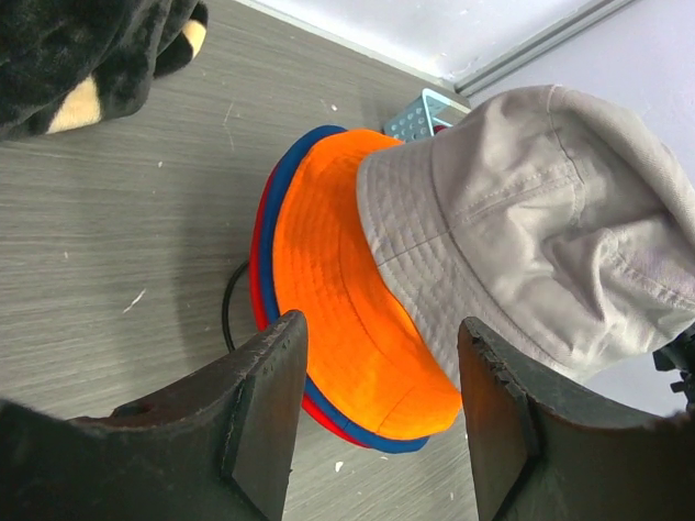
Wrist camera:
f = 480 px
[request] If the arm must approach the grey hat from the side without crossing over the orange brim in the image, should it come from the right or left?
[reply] Right.
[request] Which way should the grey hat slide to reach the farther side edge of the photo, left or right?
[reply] Left.
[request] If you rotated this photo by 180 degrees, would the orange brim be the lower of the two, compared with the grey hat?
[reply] No.
